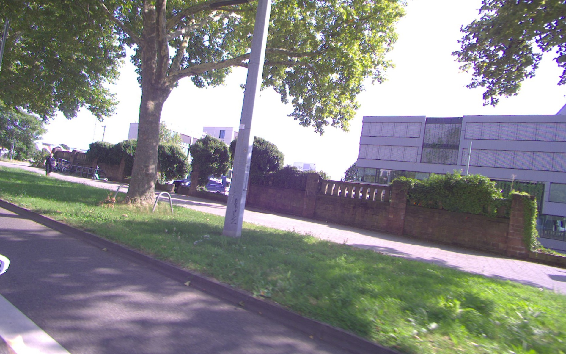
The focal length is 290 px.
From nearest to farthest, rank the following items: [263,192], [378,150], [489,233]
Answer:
[489,233] < [263,192] < [378,150]

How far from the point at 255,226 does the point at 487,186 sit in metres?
10.0

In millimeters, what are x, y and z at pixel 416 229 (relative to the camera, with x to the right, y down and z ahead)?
(6254, 2346, 13638)

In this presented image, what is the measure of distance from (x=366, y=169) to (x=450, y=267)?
143 feet

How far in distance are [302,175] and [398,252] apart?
8.58m

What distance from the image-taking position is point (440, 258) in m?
9.29

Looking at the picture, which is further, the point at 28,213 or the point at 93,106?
the point at 93,106

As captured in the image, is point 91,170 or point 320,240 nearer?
point 320,240

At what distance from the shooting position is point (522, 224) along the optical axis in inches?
458

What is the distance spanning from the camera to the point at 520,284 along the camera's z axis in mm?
6718

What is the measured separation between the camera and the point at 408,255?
8965 mm

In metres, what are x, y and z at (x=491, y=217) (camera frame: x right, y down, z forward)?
(8.77, 1.65, 12.26)

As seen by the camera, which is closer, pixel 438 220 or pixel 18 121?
pixel 438 220

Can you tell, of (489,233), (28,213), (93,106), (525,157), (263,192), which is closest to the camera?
(28,213)

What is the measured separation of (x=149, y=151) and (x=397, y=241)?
9.93 m

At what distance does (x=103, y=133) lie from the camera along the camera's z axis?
52453 mm

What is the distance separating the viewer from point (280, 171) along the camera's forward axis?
1794cm

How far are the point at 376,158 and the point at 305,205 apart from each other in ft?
117

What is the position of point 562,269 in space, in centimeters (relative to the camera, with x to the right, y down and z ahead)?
(1012, 321, 1049)

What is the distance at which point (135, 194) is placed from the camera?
9709mm

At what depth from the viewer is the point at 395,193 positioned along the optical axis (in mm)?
14237

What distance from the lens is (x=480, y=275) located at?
7.01 meters

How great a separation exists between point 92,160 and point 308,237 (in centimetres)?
2833
